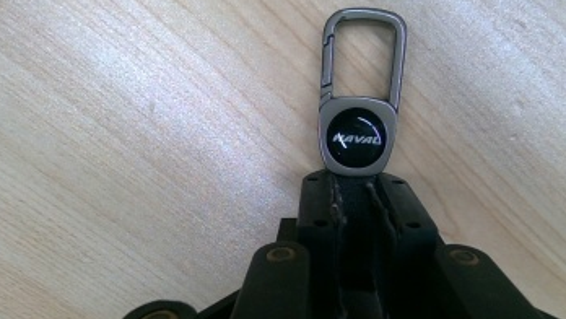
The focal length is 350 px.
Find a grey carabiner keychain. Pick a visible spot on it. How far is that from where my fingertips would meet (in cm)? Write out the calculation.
Where the fingertips would meet: pixel (350, 215), depth ≈ 11.2 cm
Grey carabiner keychain: pixel (361, 116), depth ≈ 7.9 cm
Forward = object depth − fingertip depth = 7.9 − 11.2 = -3.3 cm
Right of the fingertips ≈ 0.0 cm
Down from the fingertips ≈ -2.5 cm
Distance = √(forward² + right² + down²) = √((-3.3)² + 0.0² + (-2.5)²) = 4.1 cm
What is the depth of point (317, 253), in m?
0.076
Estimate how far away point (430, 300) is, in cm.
7.3
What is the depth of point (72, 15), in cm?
9.3
